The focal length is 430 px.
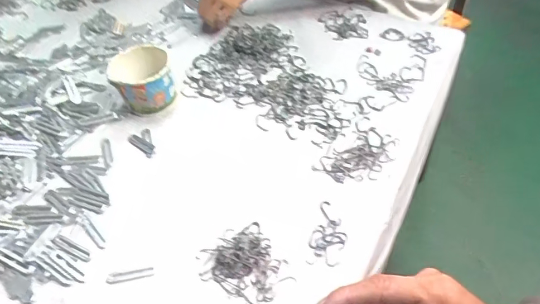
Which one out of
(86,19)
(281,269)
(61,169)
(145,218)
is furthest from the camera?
(86,19)

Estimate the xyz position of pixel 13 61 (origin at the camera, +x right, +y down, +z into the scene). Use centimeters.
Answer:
(-48.0, -17.0, 80.7)

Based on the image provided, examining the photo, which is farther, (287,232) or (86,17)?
(86,17)

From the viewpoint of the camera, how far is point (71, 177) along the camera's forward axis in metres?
0.61

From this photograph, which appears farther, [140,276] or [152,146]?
[152,146]

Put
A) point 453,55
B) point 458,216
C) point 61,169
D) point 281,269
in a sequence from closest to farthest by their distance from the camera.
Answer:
point 281,269
point 61,169
point 453,55
point 458,216

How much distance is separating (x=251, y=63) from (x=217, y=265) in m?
0.37

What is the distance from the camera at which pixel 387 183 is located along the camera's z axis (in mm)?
565

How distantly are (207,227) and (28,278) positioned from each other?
216 mm

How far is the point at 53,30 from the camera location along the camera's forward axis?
0.87m

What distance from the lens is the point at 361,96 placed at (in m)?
0.67

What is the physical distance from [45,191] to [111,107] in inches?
6.56

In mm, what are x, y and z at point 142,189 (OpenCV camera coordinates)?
(-174, 51, 588)

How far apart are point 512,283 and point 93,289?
6.198ft

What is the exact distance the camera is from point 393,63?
2.344 feet

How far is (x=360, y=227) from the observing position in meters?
0.52

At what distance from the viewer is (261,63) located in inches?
29.14

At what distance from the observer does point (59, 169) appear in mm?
618

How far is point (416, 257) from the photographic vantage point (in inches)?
62.64

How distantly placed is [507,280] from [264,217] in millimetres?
1735

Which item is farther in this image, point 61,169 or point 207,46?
point 207,46

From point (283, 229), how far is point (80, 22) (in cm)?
64.5

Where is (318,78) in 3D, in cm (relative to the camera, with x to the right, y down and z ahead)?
(8.0, -12.0, 70.4)
